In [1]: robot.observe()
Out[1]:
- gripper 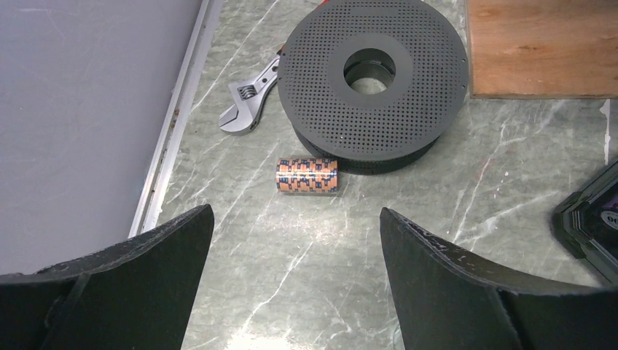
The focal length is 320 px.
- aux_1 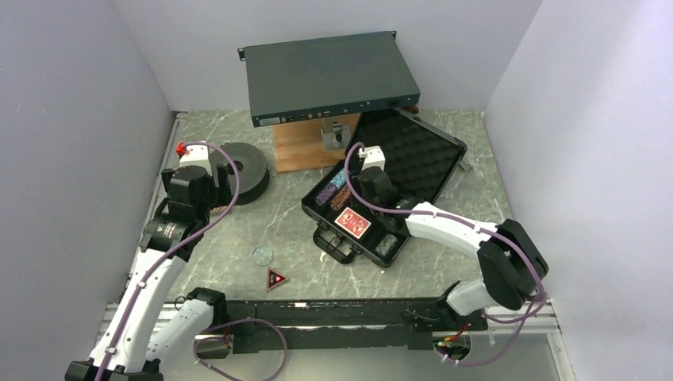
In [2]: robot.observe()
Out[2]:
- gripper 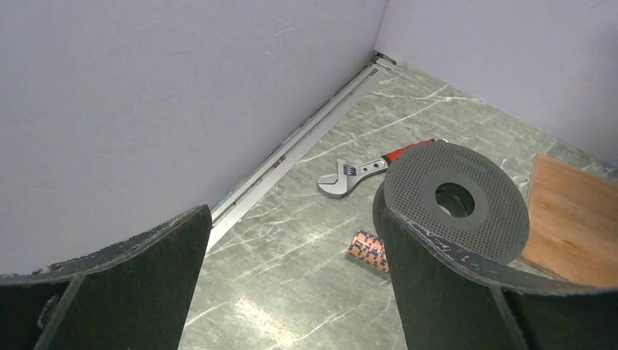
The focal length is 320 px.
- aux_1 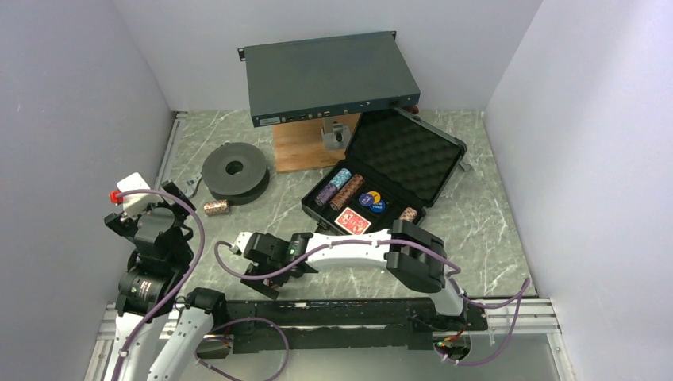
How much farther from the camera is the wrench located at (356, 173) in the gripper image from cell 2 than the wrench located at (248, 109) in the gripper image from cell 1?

10.8cm.

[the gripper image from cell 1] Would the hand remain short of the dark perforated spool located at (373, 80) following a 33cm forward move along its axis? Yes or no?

No.

